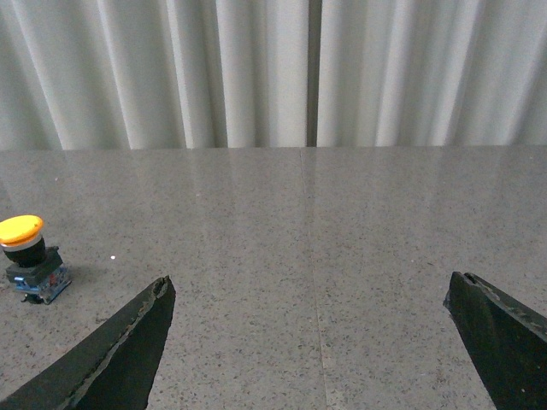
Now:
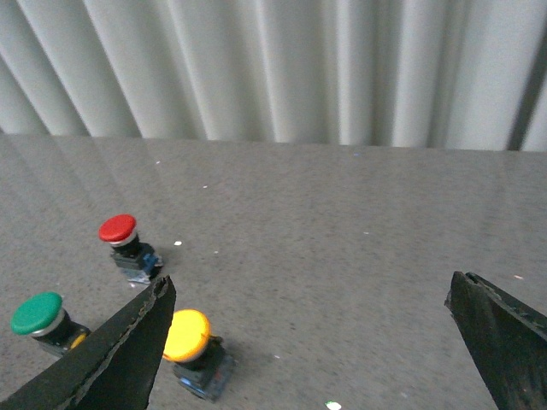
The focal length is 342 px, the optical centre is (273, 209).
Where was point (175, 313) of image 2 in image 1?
[10, 219]
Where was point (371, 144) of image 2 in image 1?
[211, 146]
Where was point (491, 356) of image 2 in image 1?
on the gripper
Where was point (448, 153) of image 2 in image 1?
[265, 147]
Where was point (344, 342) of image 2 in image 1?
[170, 253]
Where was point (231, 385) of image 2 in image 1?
[67, 292]
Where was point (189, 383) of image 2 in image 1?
[22, 279]
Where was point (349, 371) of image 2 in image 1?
[171, 267]
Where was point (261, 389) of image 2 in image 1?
[96, 289]
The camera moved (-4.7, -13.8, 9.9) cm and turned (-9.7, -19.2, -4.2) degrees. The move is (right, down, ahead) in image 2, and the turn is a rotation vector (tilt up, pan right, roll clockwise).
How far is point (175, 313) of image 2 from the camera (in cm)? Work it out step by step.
Match in image 1: (10, 219)
Lens distortion: small
With the camera's turn undone = (10, 219) rotated by (9.7, 19.2, 4.2) degrees = (159, 151)
Parallax in y = 151 − 313 = -162 px
Pixels from centre = 151 − 209 = -58 px
Depth = (focal length × move down − pixels from centre × move ahead) / parallax = (342 × (-13.8) − (-58) × 9.9) / (-162) = (-4719.6 − (-574.2)) / (-162) = -4145.4 / (-162) = 25.6 cm
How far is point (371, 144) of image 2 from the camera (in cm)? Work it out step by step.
Match in image 1: (211, 146)
Lens distortion: small
With the camera's turn undone = (211, 146) rotated by (9.7, 19.2, 4.2) degrees = (334, 83)
Parallax in y = 83 − 144 = -61 px
Pixels from centre = 83 − 209 = -126 px
Depth = (focal length × move down − pixels from centre × move ahead) / parallax = (342 × (-13.8) − (-126) × 9.9) / (-61) = (-4719.6 − (-1247.4)) / (-61) = -3472.2 / (-61) = 56.9 cm
